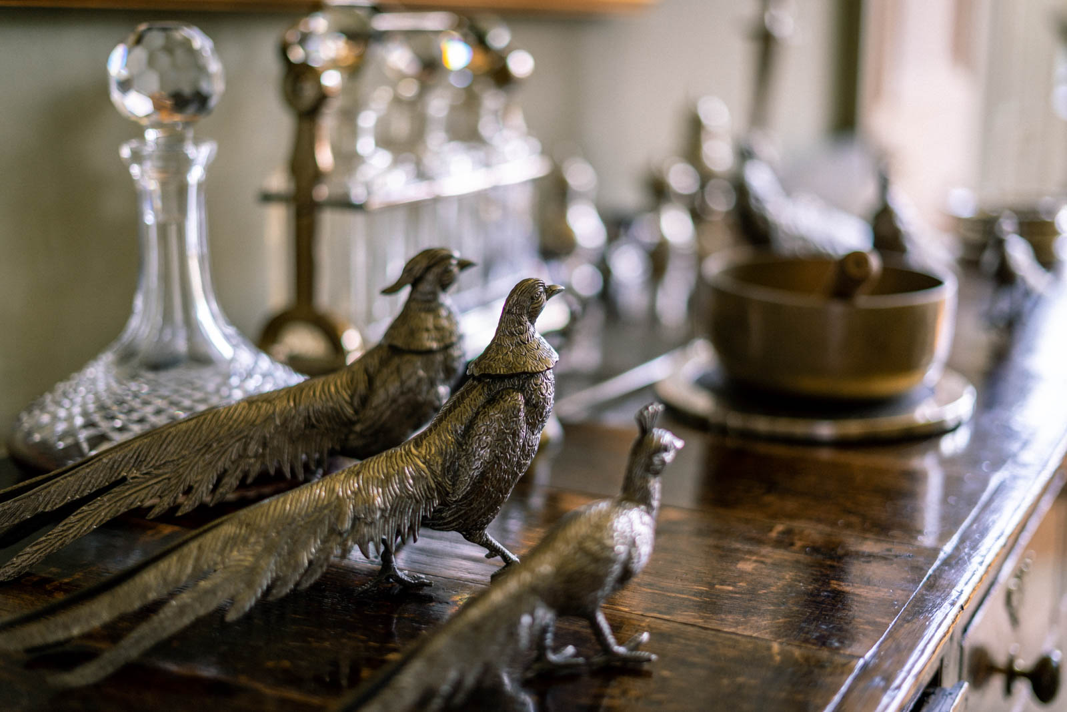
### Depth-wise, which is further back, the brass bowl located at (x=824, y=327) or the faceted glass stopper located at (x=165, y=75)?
The brass bowl.

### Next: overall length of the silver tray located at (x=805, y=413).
22 cm.

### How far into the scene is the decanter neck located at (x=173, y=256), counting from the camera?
104 cm.

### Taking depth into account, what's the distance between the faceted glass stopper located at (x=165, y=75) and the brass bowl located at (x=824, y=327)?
46 cm.

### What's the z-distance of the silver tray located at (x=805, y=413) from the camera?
122 cm.

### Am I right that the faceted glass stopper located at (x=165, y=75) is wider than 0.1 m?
No.

